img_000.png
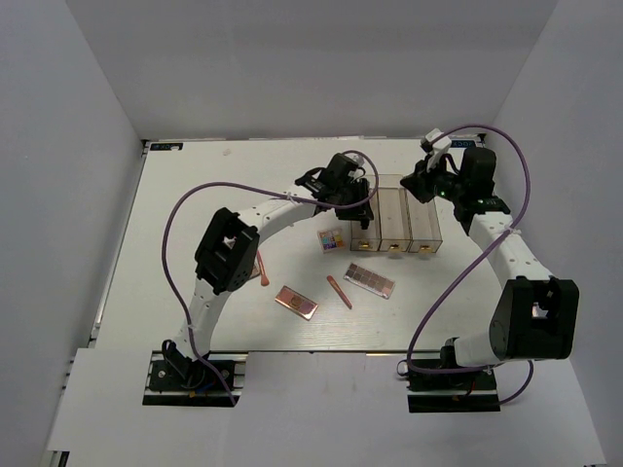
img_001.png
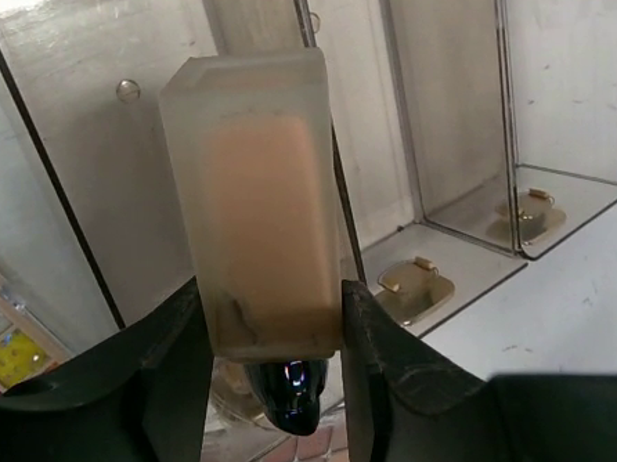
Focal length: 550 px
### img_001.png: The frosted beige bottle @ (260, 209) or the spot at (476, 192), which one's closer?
The frosted beige bottle @ (260, 209).

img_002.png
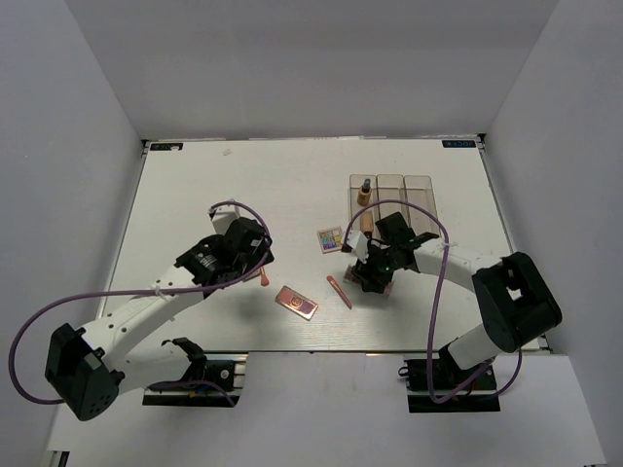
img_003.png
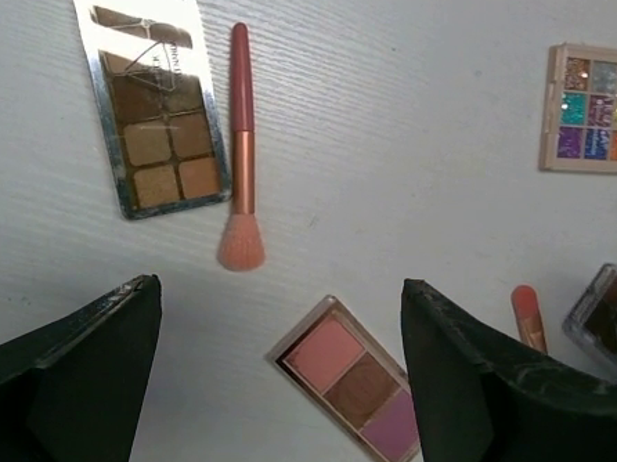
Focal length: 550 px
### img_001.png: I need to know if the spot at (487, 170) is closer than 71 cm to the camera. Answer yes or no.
Yes.

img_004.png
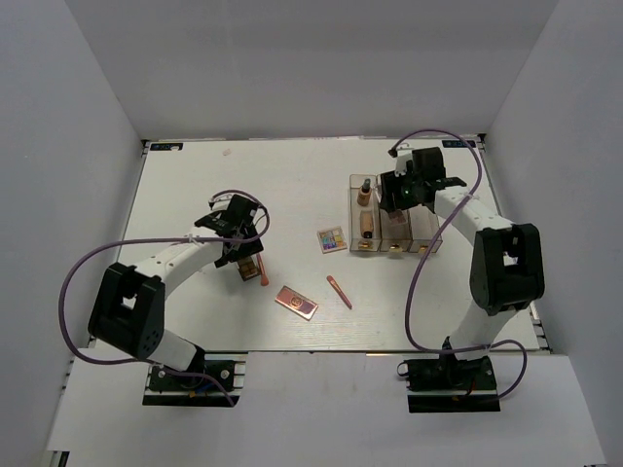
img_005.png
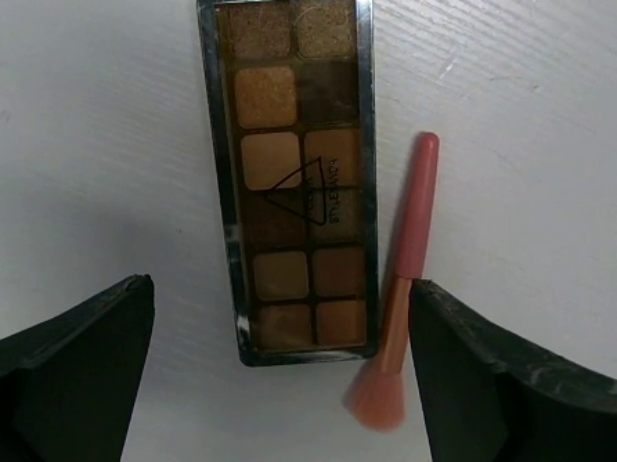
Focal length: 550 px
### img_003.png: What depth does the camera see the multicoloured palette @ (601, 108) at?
Approximately 31.7 cm.

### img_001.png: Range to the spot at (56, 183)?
Approximately 18.1 cm.

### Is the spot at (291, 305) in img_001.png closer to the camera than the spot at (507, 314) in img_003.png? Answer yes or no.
Yes.

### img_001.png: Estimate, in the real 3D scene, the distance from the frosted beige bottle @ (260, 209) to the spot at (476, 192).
Approximately 21.3 cm.

